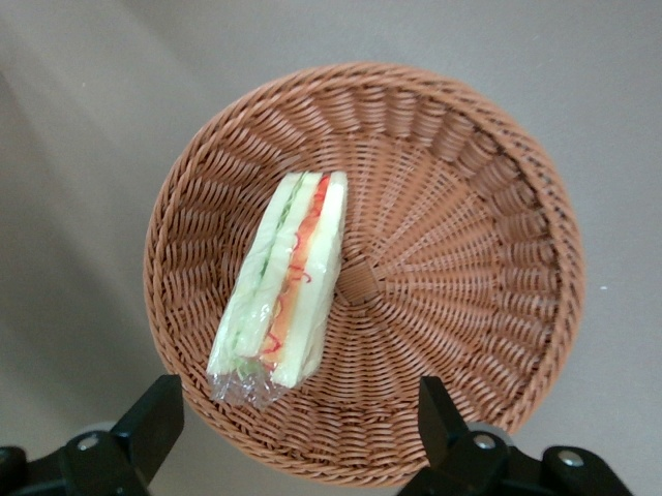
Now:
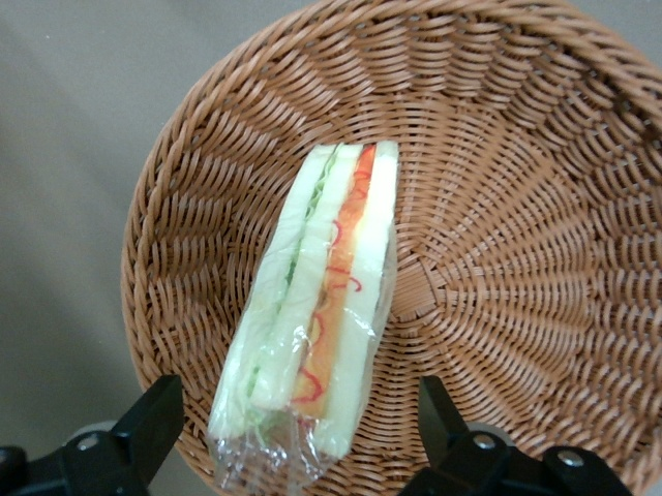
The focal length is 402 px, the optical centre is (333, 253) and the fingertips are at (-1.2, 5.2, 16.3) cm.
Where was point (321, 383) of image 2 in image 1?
[279, 341]
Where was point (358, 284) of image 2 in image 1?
[309, 278]
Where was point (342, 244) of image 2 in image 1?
[300, 250]
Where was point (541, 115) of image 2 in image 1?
[454, 153]
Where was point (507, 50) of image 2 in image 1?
[422, 110]
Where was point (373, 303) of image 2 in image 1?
[318, 290]
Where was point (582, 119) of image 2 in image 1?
[481, 158]
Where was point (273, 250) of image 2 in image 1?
[252, 253]
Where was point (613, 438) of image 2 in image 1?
[503, 391]
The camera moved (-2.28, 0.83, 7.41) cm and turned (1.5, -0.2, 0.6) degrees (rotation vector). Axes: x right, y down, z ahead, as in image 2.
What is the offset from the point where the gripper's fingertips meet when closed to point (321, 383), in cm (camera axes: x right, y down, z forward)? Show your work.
Same point in image 1: (279, 341)
Lens distortion: small
Corrected for the turn = (279, 341) rotated by (-1.5, 0.2, -0.6) degrees = (281, 353)
Parallax in x = 281 - 321 = -40 px
Pixels from centre = 281 - 333 = -52 px
Depth = (focal length × move right - pixels from centre × move ahead) / parallax = (402 × (-2.28) - (-52) × 7.41) / (-40) = (-916.56 - (-385.32)) / (-40) = -531.24 / (-40) = 13.3 cm
Right of the camera = (x - centre x) × depth / focal length = (321 - 333) × 13.3 / 402 = -0.4 cm
Down from the camera = (y - centre y) × depth / focal length = (383 - 253) × 13.3 / 402 = 4.3 cm
Offset = (right, down, depth) - fingertips = (-0.4, 4.3, 13.3) - (-1.2, 5.2, 16.3) = (0.8, -0.9, -3.0) cm
Between the fingers? maybe
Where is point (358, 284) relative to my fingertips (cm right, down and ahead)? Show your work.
Same point in image 1: (309, 278)
Lens distortion: small
Corrected for the turn = (309, 278) rotated by (-1.5, 0.2, -0.6) degrees = (311, 289)
Parallax in x = 311 - 358 = -47 px
Pixels from centre = 311 - 333 = -22 px
Depth = (focal length × move right - pixels from centre × move ahead) / parallax = (402 × (-2.28) - (-22) × 7.41) / (-47) = (-916.56 - (-163.02)) / (-47) = -753.54 / (-47) = 16.0 cm
Right of the camera = (x - centre x) × depth / focal length = (358 - 333) × 16.0 / 402 = 1.0 cm
Down from the camera = (y - centre y) × depth / focal length = (284 - 253) × 16.0 / 402 = 1.2 cm
Offset = (right, down, depth) - fingertips = (1.0, 1.2, 16.0) - (-1.2, 5.2, 16.3) = (2.2, -4.0, -0.3) cm
Between the fingers? no
